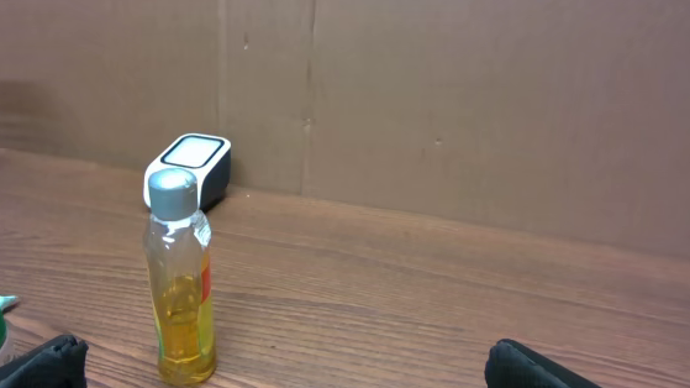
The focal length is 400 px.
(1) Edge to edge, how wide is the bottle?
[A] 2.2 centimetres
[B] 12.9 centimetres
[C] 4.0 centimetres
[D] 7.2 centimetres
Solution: C
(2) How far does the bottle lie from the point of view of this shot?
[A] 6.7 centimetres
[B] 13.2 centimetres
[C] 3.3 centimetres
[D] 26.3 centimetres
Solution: D
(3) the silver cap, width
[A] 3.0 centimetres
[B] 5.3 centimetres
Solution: A
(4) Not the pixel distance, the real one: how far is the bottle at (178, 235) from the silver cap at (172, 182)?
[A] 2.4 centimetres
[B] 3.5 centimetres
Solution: B
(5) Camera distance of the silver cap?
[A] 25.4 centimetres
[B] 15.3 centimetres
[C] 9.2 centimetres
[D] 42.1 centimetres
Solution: A
